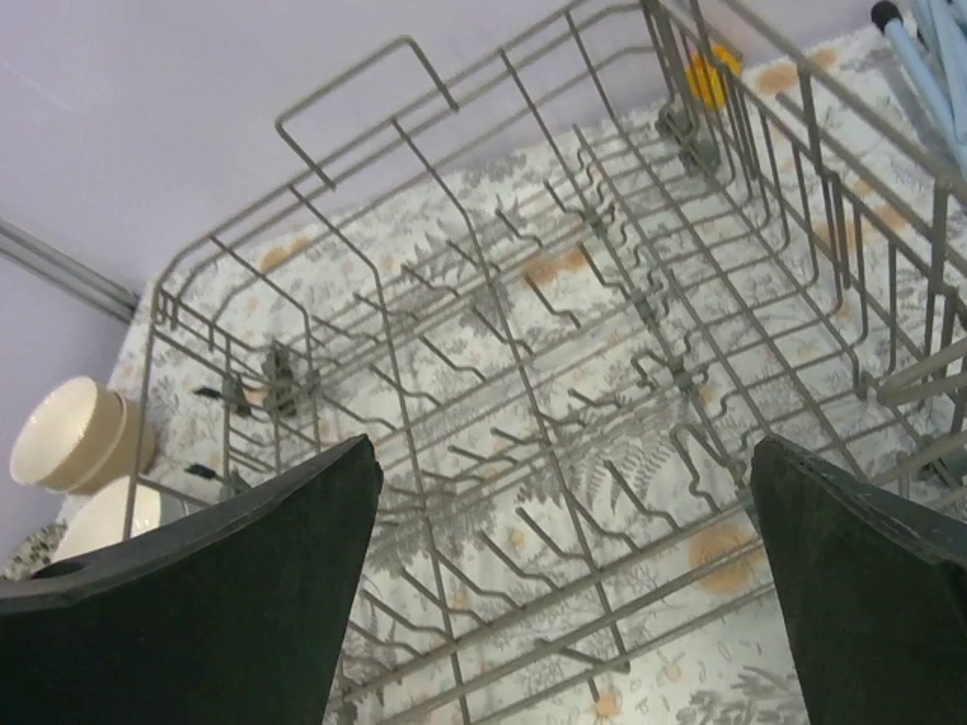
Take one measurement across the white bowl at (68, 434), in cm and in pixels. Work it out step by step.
True size ~ 11.1 cm
Edge pixels: (31, 484), (100, 387)
Size in pixels = sqrt((100 - 31)**2 + (484 - 387)**2) = 119 px
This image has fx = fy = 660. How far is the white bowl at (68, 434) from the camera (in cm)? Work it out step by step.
Depth = focal length * true size / size in pixels = 660 * 11.1 / 119 = 61.6 cm
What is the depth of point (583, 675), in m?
0.428
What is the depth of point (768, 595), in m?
0.408
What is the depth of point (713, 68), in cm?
59.4
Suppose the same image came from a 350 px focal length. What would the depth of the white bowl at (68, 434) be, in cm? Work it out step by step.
Depth = focal length * true size / size in pixels = 350 * 11.1 / 119 = 32.6 cm
